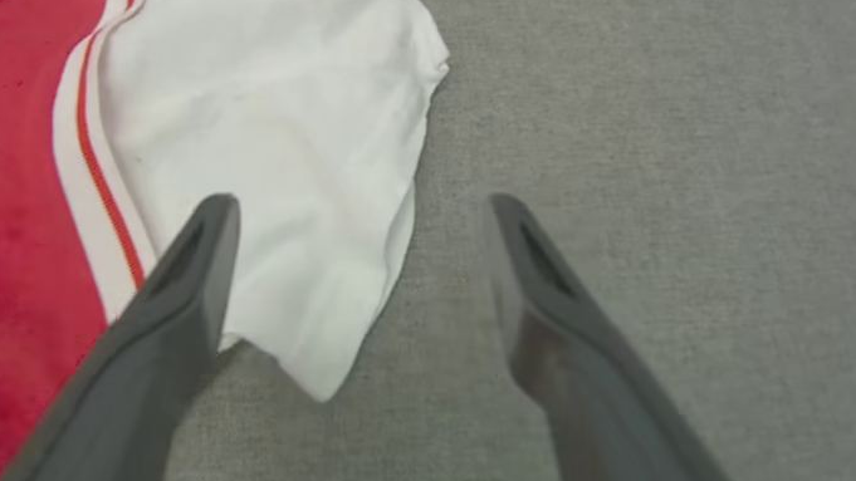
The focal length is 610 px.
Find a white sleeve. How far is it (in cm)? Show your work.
Location: (275, 59)
Edge pixels: (108, 135), (412, 200)
Apparent size = √((412 − 108)² + (200 − 135)²) = 311 px
Actual size ≈ 9.5 cm
Distance from the camera = focal length × actual size / apparent size = 610 × 9.5 / 311 = 18.6 cm
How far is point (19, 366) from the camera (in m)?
0.156
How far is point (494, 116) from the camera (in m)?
0.211
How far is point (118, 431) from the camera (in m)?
0.066
